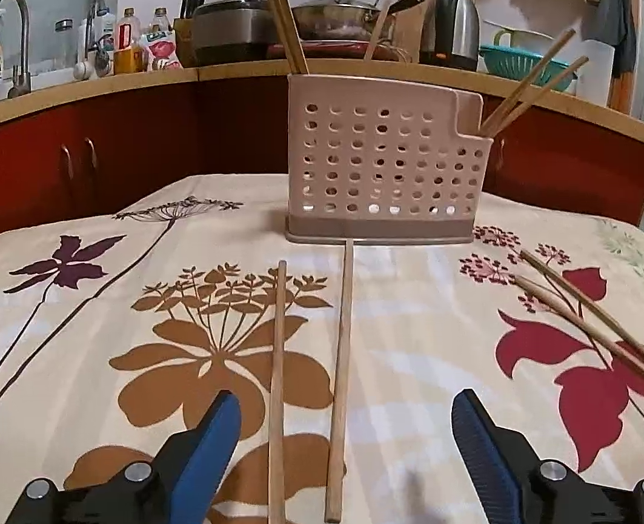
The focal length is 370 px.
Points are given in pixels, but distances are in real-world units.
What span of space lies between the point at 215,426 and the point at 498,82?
724 millimetres

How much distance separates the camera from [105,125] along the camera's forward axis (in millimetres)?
669

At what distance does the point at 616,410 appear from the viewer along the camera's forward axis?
0.519 feet

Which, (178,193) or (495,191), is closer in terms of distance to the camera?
(178,193)

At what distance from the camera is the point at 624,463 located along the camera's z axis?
0.413 ft

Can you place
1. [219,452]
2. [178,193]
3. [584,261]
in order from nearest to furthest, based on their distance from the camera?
[219,452]
[584,261]
[178,193]

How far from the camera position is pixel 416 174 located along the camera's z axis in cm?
31.1

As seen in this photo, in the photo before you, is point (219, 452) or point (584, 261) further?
point (584, 261)

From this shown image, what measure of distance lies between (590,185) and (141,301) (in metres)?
0.776

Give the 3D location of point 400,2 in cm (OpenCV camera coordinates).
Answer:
(17.6, -64.5, 74.3)

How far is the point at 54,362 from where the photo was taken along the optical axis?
186mm

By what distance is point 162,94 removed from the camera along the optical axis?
2.613 feet

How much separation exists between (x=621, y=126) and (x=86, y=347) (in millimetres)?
835

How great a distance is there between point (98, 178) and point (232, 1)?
0.651m

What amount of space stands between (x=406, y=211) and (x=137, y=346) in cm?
24.3

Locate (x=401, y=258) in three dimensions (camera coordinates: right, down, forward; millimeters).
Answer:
(67, -3, 315)

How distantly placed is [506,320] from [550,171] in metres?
0.554

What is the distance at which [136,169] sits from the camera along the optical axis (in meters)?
0.786

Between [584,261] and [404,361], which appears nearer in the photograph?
[404,361]

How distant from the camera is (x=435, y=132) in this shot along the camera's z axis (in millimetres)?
293

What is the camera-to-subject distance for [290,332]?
22.4 cm

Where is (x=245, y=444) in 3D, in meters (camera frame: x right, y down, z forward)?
(-0.036, 0.081, 0.152)

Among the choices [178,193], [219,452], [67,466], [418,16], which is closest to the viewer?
[219,452]
